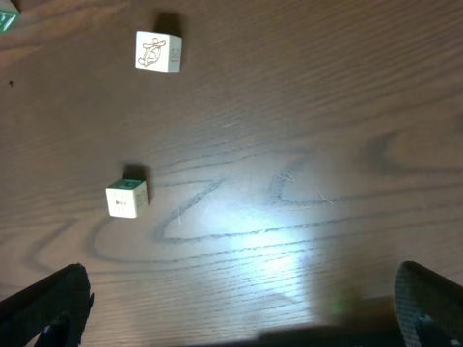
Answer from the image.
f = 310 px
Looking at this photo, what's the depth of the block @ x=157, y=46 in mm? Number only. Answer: 256
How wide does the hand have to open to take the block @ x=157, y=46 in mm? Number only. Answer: 37
